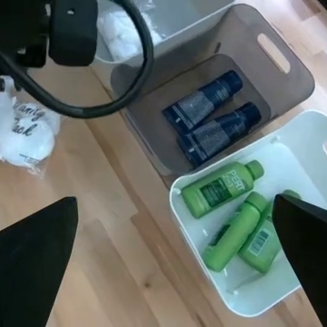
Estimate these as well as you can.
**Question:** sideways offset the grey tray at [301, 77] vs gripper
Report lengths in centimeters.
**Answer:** right by 15.5 centimeters

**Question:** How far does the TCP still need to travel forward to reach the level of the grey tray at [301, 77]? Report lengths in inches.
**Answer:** 9.8 inches

